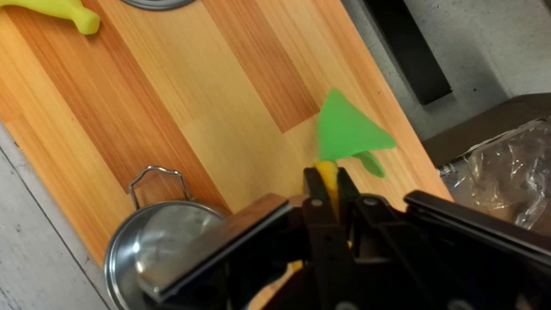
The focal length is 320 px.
Estimate, in the real 3D scene, the distance from pixel (36, 67) to pixel (467, 15).
861 millimeters
Quick one: pixel (467, 15) nearer the lens than pixel (311, 230)?
no
Can you see whether pixel (65, 274) or pixel (409, 67) is farther from the camera?
pixel (409, 67)
For this image, is the camera closer to pixel (384, 33) or not, when compared with pixel (36, 67)?
no
Pixel (384, 33) to pixel (387, 168), how far?
641 millimeters
